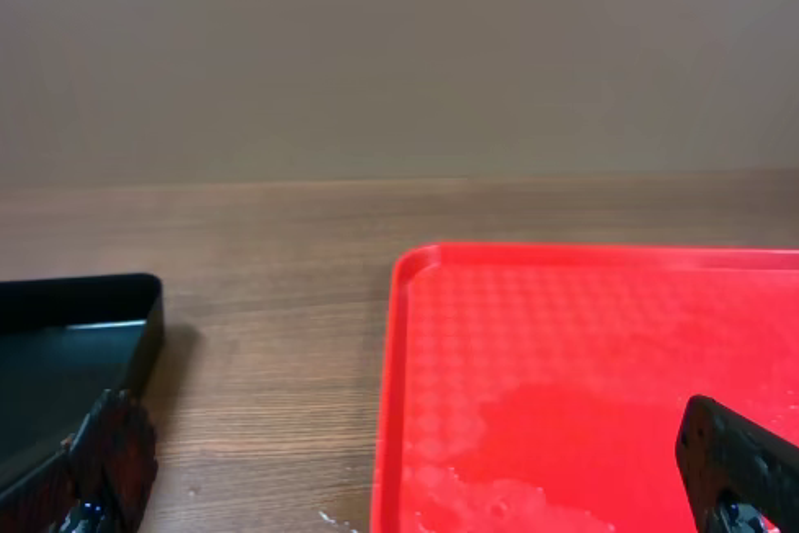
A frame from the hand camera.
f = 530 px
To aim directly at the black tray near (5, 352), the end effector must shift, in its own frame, down.
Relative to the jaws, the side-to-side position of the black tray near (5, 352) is 10.9 inches to the left.
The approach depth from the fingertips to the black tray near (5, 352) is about 8.3 inches.
